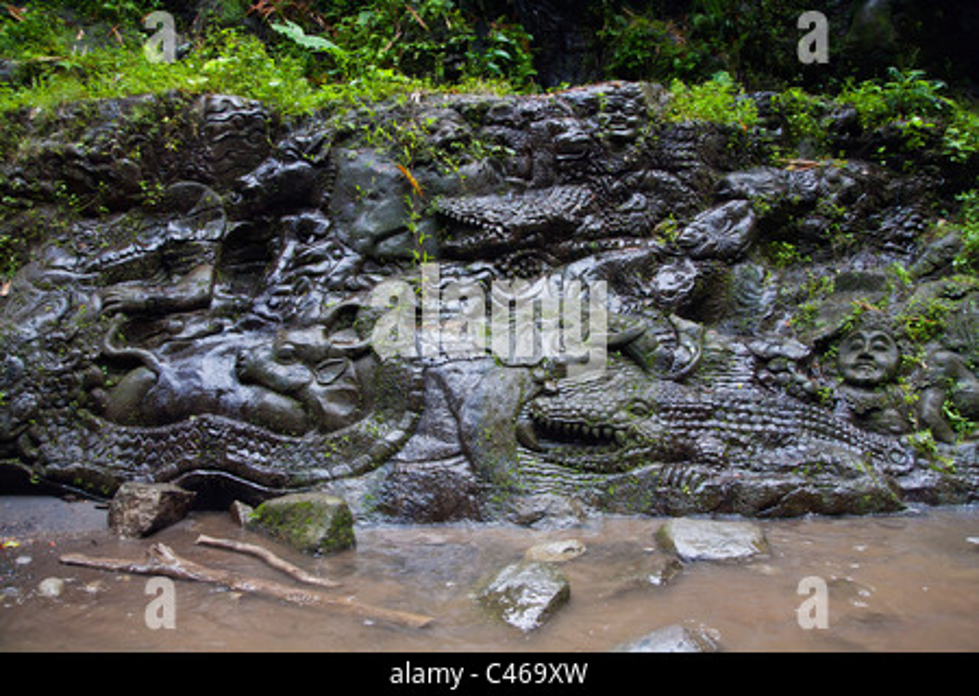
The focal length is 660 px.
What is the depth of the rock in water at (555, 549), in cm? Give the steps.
Edge pixels: (524, 555), (586, 548)
True size ~ 34.2 cm
Size in pixels = sqrt((586 - 524)**2 + (555 - 548)**2) = 62 px
Distance from the camera = focal length * true size / size in pixels = 660 * 34.2 / 62 = 364.1 cm
